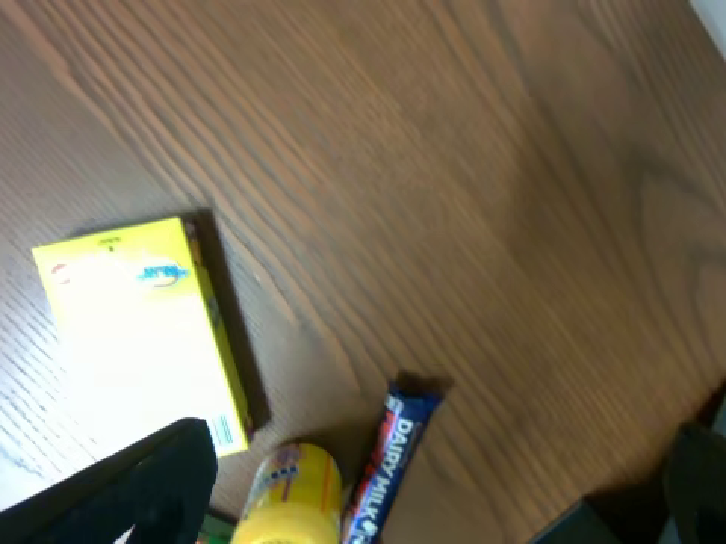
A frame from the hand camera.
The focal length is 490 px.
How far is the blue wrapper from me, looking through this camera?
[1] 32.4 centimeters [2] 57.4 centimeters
1
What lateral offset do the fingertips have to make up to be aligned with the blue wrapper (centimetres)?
left by 1.7 centimeters
